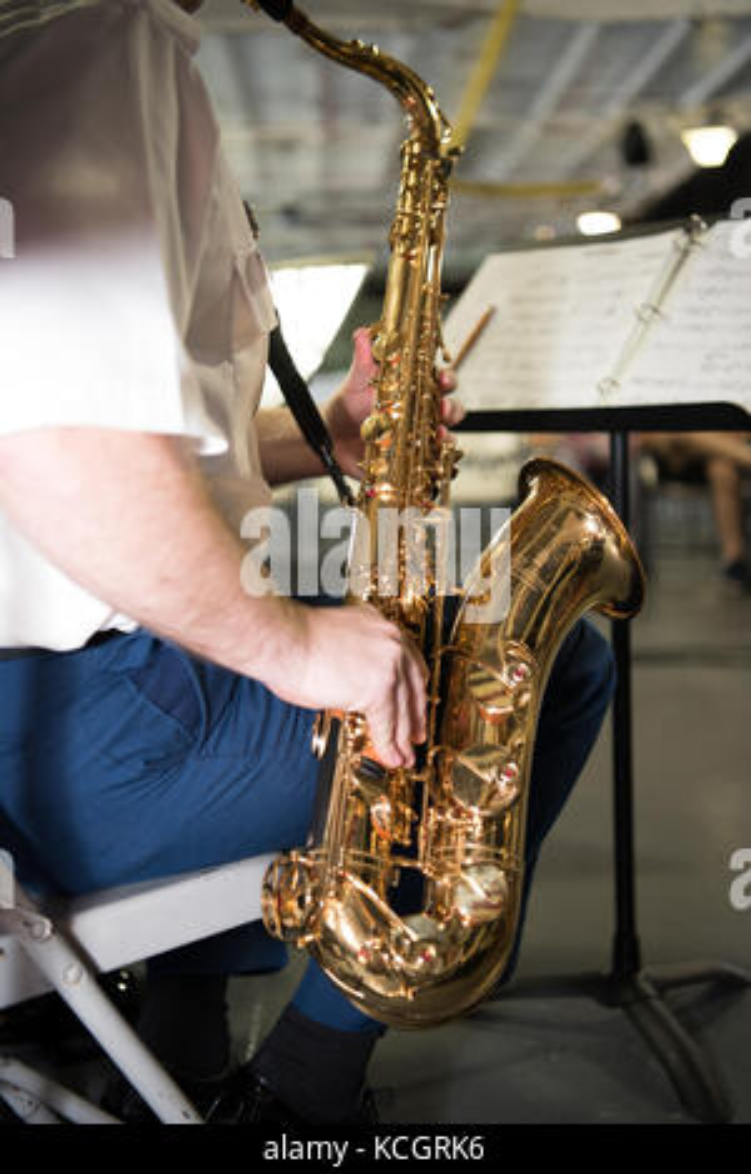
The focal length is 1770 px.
- the saxophone neck strap at pixel (306, 411) z distance from camera (inches): 56
- estimated depth of pixel (166, 451) (inches): 42
- dist pixel (614, 574) to the saxophone neck strap at pixel (306, 411) (inches): 11
- depth reading for pixel (151, 426) (inches): 42
- pixel (614, 574) vs pixel (101, 574) nearer camera: pixel (101, 574)
- real distance pixel (101, 574) to pixel (166, 451) (inches): 3
